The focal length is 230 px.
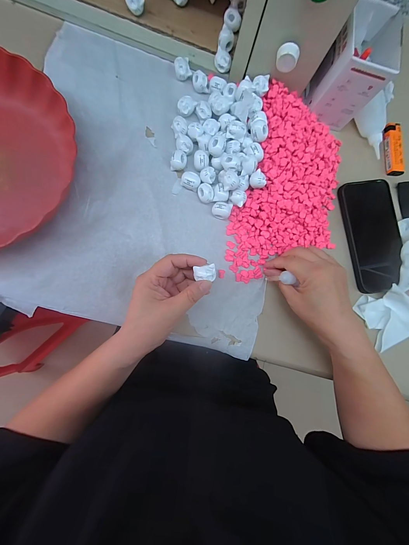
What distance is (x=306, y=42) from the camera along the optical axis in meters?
0.28

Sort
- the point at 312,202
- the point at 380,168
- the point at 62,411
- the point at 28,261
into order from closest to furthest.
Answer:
the point at 62,411 → the point at 28,261 → the point at 312,202 → the point at 380,168

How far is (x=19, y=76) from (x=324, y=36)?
365 mm

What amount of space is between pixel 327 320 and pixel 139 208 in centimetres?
26.4

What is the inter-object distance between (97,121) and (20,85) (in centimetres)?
9.2

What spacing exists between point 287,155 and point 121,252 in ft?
0.82

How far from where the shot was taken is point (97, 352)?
262 millimetres

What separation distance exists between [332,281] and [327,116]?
25.3 centimetres

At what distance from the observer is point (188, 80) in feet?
1.12

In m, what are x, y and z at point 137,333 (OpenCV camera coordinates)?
(-0.071, 0.064, 0.249)

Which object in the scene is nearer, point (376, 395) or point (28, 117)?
point (376, 395)

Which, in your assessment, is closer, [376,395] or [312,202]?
[376,395]

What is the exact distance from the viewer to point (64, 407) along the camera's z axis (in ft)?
0.84

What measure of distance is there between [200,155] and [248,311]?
220 millimetres

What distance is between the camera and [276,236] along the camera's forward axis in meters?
0.32

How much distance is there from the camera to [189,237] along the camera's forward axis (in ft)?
1.05

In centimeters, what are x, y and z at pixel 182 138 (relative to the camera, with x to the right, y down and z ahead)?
(-3.0, -18.0, 31.6)

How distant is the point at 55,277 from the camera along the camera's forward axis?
282mm

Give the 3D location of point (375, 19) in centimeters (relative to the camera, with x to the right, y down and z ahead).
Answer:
(20.8, -30.8, 28.5)

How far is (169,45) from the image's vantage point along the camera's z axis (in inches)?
13.24

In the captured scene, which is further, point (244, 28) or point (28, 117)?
point (28, 117)

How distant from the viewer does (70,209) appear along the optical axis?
30.3cm

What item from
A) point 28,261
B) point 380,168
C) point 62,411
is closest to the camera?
point 62,411
